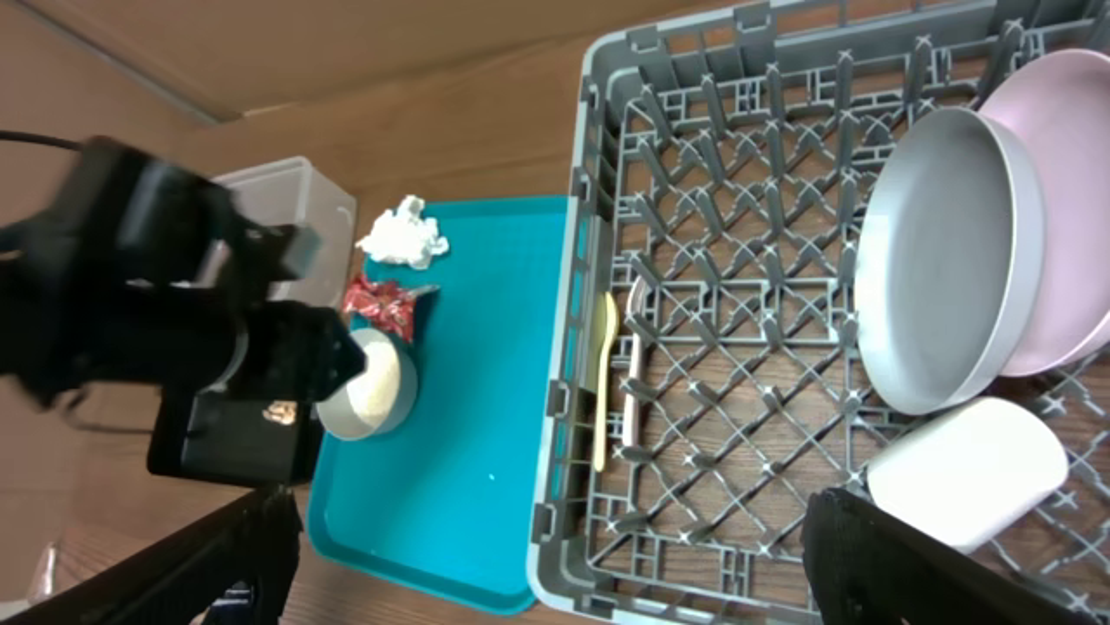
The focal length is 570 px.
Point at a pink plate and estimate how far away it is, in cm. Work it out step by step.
Position in the image: (1050, 103)
Endpoints: (1044, 58), (1044, 368)
Apparent size = 368 - 58 = 310 px
True size ≈ 17.7 cm
Depth = focal length · true size / apparent size = 570 · 17.7 / 310 = 32.5 cm
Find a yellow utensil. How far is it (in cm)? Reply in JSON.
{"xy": [611, 320], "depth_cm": 50.7}
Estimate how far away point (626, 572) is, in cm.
47.1
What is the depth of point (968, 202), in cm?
33.2
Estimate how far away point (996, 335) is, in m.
0.266
